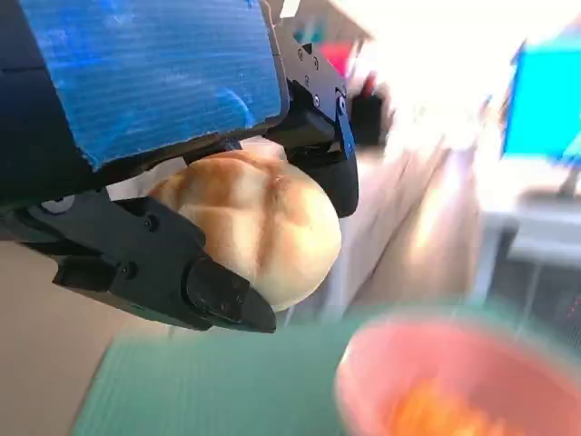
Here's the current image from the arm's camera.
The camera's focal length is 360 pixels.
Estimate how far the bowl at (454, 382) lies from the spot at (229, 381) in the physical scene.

My estimate is 0.229 meters.

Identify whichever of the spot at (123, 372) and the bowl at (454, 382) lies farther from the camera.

The spot at (123, 372), I'd say.

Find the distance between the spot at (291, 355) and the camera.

Maybe 0.434 meters.

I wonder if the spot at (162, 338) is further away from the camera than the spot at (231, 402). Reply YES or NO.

YES.

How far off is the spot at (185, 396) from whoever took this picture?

The spot at (185, 396) sits about 0.365 meters away.

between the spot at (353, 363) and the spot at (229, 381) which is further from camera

That would be the spot at (229, 381).

